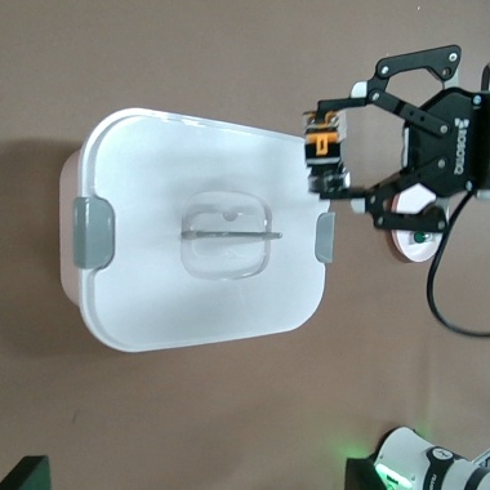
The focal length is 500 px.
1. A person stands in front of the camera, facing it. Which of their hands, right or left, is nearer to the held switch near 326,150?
Left.
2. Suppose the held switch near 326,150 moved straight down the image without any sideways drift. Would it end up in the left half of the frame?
No.
